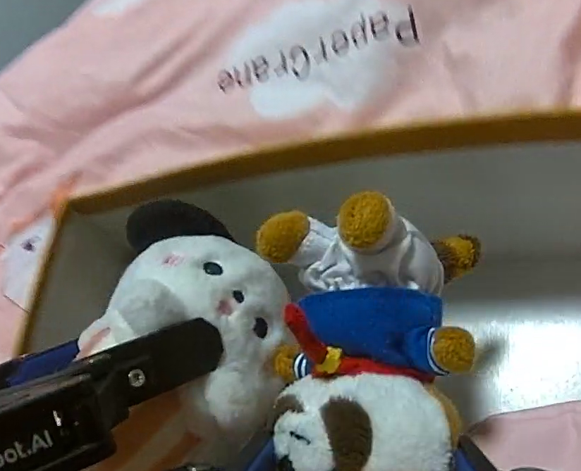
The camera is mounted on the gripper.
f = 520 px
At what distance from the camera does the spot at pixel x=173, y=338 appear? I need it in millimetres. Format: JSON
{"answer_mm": 167}
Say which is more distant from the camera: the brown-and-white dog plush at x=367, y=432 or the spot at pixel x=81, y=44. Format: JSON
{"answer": "spot at pixel x=81, y=44"}
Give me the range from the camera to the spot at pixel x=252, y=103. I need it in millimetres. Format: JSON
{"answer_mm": 399}
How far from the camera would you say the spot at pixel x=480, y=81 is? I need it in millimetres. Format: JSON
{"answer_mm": 305}
